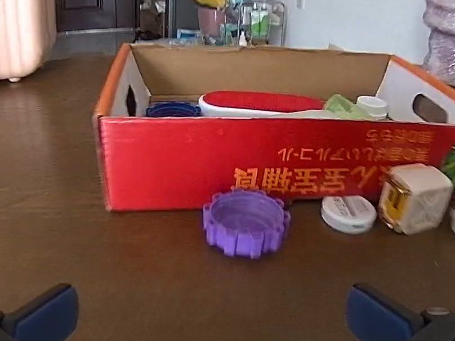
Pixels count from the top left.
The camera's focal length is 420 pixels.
### Splitting the image with a vertical line between the cube seen at (x=415, y=199) and the ridged cap seen at (x=246, y=223), is the cube seen at (x=415, y=199) in the right or left part?
right

### Seen from the reverse side of a transparent slide of this photo, which side of the flat lid seen at (x=347, y=214) is the ridged cap seen at (x=246, y=223) on: right or left?
right

